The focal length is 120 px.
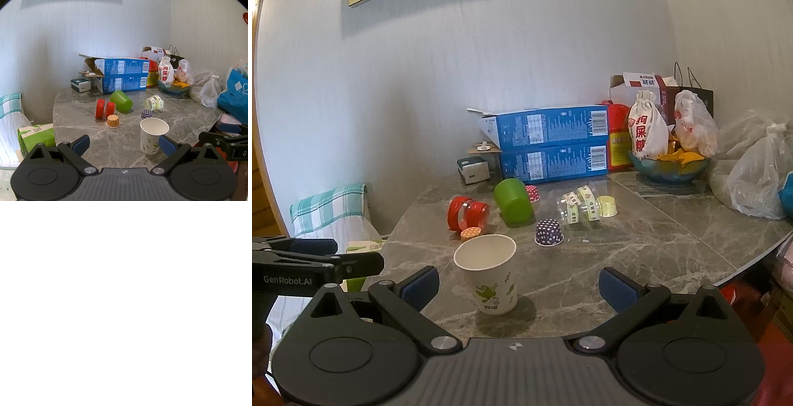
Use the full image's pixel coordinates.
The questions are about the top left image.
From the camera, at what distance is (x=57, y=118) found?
0.411 m

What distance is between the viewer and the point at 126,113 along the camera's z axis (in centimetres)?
47.6

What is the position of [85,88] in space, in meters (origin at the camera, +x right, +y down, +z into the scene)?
(-0.241, -0.134, 0.690)

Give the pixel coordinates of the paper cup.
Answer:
(152, 136)

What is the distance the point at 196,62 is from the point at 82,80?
0.997m

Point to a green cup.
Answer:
[121, 100]

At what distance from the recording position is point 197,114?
0.487m

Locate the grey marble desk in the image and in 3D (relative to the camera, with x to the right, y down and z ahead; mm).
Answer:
(86, 105), at (-178, -21, 527)

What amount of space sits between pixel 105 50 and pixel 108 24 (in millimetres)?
216

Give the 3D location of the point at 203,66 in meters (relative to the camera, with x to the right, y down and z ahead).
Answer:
(0.724, -0.397, 0.821)

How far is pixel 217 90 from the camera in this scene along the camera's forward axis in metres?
0.581

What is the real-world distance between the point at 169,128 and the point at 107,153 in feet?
0.782

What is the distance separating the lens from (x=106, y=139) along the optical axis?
0.331 m

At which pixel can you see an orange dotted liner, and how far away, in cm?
(113, 121), 37.6 cm

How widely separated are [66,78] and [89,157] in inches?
26.34

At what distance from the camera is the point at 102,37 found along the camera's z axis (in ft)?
2.362

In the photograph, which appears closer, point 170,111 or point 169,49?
point 170,111

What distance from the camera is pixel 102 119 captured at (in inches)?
16.62

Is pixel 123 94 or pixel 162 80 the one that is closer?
pixel 123 94

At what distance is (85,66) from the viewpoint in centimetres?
76.1

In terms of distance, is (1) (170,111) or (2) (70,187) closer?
(2) (70,187)
